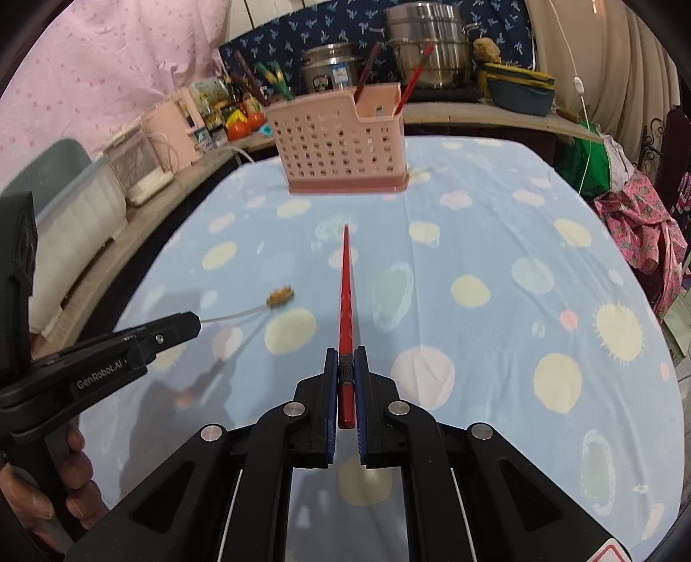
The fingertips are 5.7 centimeters off the table.
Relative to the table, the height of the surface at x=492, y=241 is 0.0 centimeters.
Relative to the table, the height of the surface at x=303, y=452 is 10.4 centimeters.
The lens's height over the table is 17.7 centimeters.
